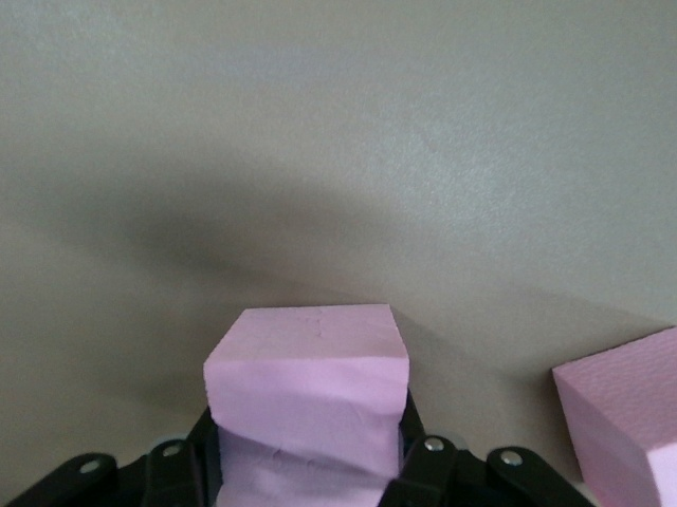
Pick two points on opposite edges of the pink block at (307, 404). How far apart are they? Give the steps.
Actual span ≈ 6.0 cm
Opposite edges: (211, 409), (404, 401)
Span in the image = √((404 − 211)² + (409 − 401)²) = 193 px
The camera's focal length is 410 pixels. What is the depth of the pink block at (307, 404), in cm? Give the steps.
Depth = focal length × actual span / span in the image = 410 × 6.0 / 193 = 12.7 cm
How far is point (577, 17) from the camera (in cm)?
15.6
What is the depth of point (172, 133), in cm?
16.3
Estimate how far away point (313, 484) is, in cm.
13.1
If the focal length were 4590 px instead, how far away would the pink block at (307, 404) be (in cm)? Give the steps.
Depth = focal length × actual span / span in the image = 4590 × 6.0 / 193 = 142.7 cm
